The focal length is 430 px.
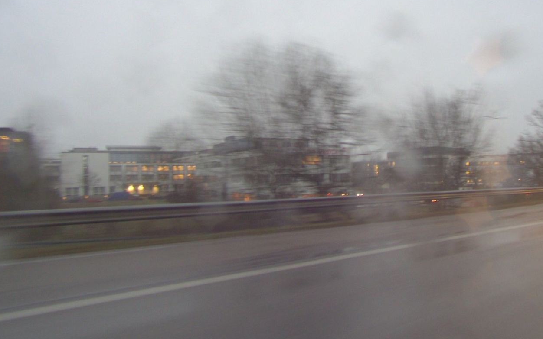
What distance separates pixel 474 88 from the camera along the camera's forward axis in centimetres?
2359

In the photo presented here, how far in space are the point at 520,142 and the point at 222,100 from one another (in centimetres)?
3722

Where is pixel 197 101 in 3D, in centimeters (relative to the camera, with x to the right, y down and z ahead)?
(-291, -257, 1731)

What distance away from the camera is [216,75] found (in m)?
16.1

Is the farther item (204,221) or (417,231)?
(204,221)

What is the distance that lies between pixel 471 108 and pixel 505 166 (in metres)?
22.4

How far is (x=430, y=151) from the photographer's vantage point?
80.5 ft

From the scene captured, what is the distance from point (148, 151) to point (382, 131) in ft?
61.0

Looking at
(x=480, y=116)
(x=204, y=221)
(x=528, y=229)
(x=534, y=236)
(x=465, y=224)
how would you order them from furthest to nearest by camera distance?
(x=480, y=116)
(x=204, y=221)
(x=465, y=224)
(x=528, y=229)
(x=534, y=236)

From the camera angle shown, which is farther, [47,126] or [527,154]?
[527,154]

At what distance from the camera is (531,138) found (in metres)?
39.8

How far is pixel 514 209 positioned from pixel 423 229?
26.1 ft

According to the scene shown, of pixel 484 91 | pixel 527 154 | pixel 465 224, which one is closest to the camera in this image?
pixel 465 224

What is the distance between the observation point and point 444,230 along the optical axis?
10.5 metres

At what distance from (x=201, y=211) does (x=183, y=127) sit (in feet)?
87.9

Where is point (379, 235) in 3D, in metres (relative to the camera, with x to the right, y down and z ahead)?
(2.49, 1.46, 9.73)

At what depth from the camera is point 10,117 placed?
2981cm

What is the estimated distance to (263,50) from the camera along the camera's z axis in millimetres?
2355

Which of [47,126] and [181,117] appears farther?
[181,117]

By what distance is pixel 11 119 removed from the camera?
97.7ft

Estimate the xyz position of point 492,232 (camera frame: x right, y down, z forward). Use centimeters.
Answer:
(531, 146, 997)

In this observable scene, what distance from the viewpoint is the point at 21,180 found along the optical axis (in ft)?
98.6

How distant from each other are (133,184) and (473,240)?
2923 cm
